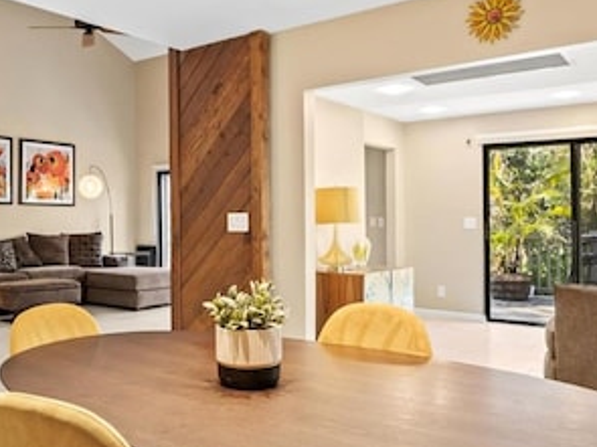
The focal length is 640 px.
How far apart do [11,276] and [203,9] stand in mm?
4691

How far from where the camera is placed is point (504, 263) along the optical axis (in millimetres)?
7285

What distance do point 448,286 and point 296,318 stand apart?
3.77 meters

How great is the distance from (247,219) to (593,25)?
84.0 inches

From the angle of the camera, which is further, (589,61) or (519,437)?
(589,61)

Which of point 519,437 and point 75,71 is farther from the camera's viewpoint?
point 75,71

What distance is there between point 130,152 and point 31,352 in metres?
8.46

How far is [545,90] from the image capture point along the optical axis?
6001 millimetres

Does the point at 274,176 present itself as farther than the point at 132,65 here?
No

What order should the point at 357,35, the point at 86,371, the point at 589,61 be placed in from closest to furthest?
the point at 86,371 → the point at 357,35 → the point at 589,61

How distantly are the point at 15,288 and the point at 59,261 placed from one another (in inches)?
65.4

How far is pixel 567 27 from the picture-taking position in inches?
126

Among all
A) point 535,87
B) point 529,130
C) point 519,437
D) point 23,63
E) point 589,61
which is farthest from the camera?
point 23,63

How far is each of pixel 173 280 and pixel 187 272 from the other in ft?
0.54

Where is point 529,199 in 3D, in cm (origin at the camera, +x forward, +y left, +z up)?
(717, -240, 25)

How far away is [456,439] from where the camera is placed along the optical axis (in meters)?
1.23

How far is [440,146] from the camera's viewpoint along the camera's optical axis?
7.48 meters

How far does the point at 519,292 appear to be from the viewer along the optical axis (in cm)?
724

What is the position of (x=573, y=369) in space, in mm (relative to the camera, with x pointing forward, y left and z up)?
(3756, -1493, -805)

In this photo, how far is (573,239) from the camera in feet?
22.9

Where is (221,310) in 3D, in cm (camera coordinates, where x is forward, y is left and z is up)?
(160, 20, -22)

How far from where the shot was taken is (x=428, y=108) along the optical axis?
6.75 metres

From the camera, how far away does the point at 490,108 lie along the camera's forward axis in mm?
6916
